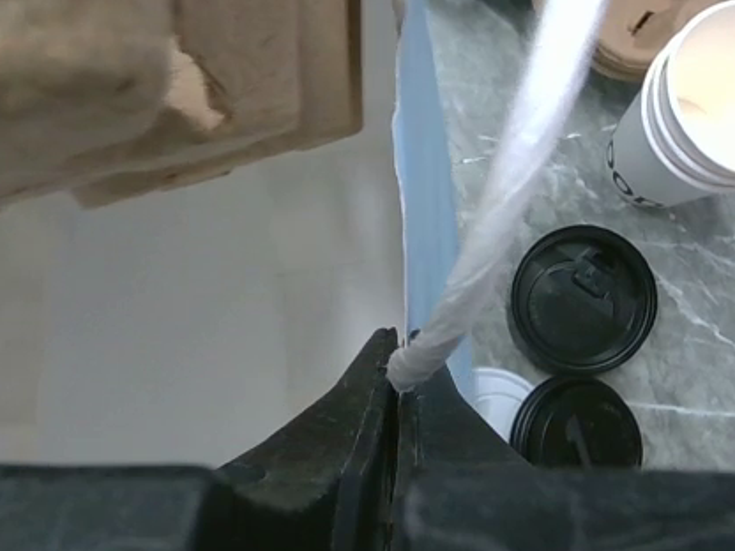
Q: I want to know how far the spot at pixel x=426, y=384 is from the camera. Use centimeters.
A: ~11.1 cm
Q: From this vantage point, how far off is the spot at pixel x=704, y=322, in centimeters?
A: ~43.7 cm
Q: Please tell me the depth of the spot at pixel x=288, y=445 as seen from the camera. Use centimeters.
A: ~8.7 cm
